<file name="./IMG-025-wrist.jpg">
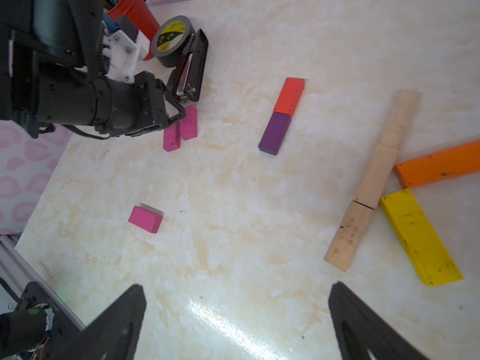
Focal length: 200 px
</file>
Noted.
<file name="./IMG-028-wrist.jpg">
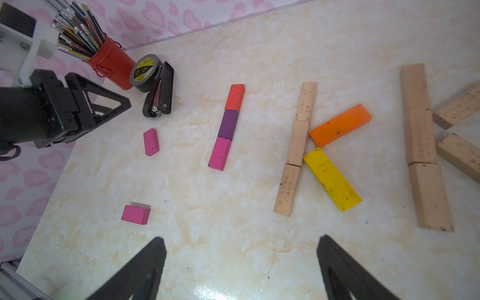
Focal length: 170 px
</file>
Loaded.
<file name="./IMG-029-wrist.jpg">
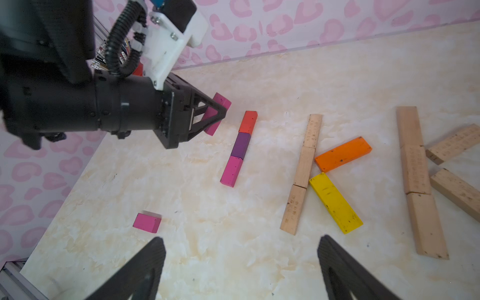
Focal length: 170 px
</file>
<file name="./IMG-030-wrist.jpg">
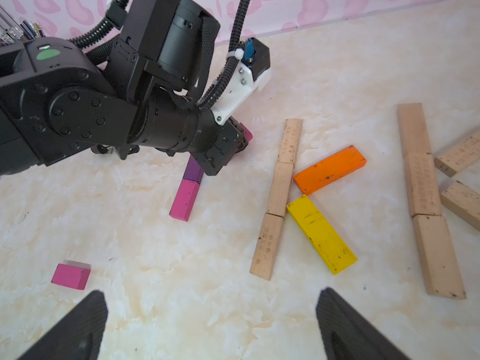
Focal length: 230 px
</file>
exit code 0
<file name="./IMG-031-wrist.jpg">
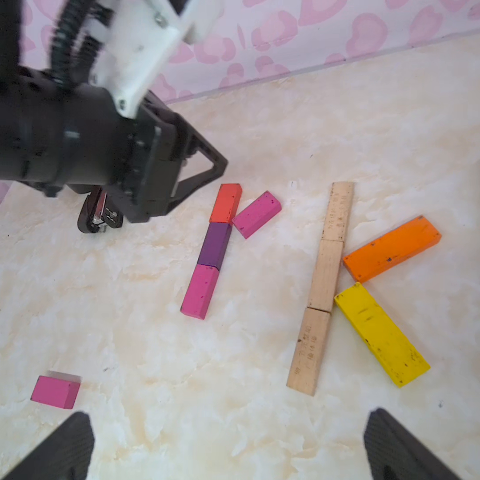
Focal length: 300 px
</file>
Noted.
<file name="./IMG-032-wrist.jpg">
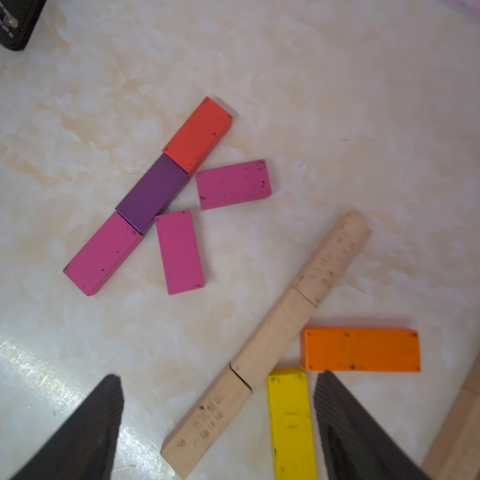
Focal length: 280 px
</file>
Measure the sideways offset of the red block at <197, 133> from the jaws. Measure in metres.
left: 0.016 m
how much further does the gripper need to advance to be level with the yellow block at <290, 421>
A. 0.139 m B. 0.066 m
B
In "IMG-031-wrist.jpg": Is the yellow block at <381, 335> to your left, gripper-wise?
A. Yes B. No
B
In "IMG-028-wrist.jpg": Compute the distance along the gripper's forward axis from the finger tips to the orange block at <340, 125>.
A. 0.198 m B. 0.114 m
A
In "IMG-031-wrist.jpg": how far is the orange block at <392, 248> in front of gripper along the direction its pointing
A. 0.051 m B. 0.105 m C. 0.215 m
C
